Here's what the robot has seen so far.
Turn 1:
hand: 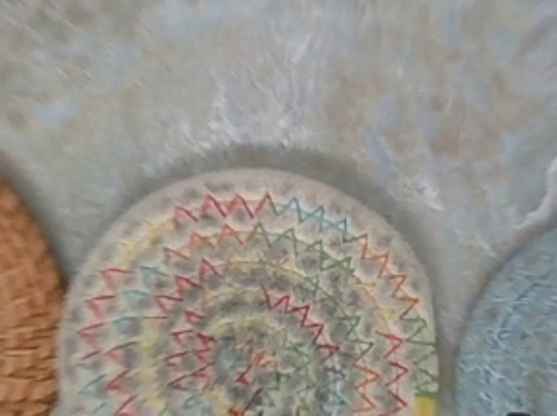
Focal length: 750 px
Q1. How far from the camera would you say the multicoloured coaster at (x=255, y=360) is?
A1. 20.5 cm

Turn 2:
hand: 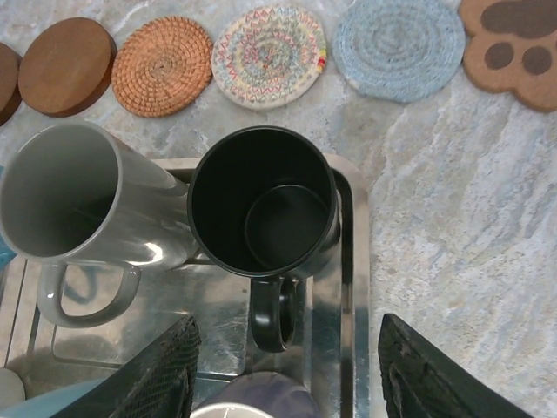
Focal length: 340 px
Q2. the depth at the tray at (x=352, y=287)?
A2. 24.8 cm

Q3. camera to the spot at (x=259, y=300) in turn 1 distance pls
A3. 20.3 cm

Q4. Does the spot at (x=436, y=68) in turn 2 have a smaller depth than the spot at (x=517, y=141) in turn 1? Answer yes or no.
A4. no

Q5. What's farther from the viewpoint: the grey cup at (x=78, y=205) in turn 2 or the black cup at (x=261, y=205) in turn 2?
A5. the black cup

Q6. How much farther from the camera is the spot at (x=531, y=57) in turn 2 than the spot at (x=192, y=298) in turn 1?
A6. 4.9 cm

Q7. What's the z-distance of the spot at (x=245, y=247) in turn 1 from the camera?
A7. 20.3 cm

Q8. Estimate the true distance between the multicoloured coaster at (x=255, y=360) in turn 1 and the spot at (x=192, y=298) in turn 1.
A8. 2.4 cm

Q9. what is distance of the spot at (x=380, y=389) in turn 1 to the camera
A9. 20.1 cm

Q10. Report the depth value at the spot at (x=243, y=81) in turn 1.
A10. 20.8 cm

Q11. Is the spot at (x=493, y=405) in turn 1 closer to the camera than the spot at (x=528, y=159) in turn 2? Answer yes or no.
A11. yes

